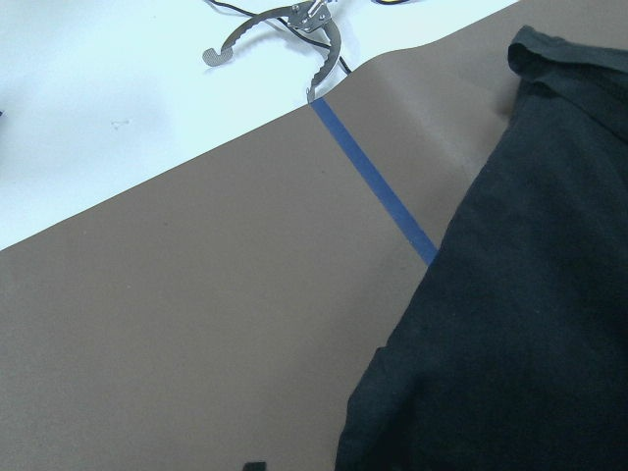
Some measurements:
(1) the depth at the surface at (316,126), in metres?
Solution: Estimated at 0.315 m.
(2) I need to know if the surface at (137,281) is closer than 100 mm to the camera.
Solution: nope
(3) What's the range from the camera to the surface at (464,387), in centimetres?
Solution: Roughly 19.3 cm.
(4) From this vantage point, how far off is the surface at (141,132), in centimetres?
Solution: 48.8 cm from the camera.
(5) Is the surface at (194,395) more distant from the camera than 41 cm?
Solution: nope
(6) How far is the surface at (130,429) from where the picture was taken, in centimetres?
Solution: Approximately 23.6 cm.
